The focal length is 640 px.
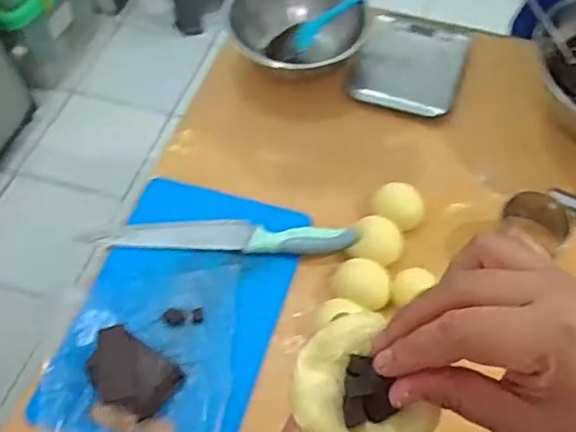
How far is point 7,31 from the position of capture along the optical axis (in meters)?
1.701

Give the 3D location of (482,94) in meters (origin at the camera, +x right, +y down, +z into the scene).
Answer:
(0.256, -0.160, 0.822)

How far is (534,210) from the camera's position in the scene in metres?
0.679

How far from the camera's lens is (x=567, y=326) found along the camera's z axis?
8.95 inches

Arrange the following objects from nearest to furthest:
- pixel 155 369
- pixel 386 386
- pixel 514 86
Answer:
pixel 386 386 → pixel 155 369 → pixel 514 86

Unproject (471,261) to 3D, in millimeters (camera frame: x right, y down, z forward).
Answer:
(79, 20, 270)

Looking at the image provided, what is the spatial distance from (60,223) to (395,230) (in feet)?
4.144

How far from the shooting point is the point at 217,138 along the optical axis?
809mm

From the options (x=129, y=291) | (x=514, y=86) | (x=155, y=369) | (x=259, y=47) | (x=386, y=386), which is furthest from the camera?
(x=259, y=47)

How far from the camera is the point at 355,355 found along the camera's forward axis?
0.290 meters

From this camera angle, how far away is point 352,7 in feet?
2.835

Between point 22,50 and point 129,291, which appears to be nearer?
point 129,291

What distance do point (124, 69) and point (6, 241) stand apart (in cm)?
57.2

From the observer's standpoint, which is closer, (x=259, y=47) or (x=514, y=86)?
(x=514, y=86)

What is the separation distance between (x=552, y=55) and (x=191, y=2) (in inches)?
54.89

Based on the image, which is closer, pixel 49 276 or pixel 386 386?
pixel 386 386

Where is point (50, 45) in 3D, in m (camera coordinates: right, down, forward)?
(-0.639, -0.464, 1.817)

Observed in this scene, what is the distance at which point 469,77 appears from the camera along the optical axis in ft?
2.726

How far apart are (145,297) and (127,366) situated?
98 mm

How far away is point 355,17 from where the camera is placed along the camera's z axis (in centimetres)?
87.0

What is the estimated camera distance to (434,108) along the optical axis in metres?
0.825

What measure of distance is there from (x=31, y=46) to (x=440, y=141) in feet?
4.376

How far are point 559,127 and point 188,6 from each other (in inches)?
56.31
